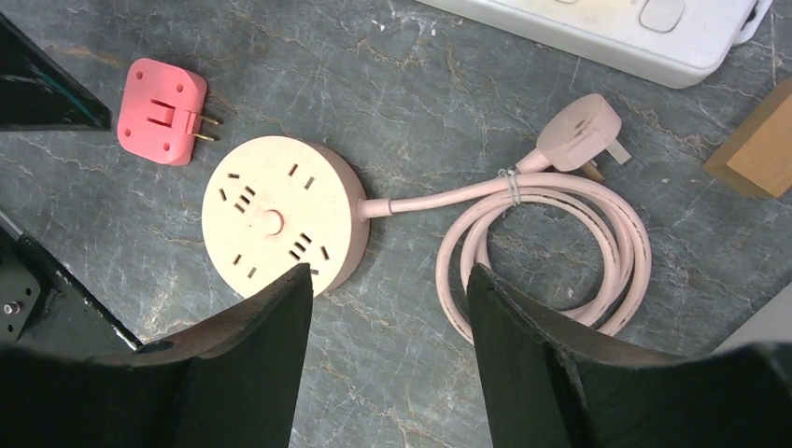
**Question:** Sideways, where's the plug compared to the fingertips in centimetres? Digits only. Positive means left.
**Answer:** +15.2

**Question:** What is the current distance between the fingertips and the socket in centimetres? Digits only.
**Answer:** 10.7

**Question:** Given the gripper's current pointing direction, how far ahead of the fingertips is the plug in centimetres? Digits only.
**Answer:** 14.6

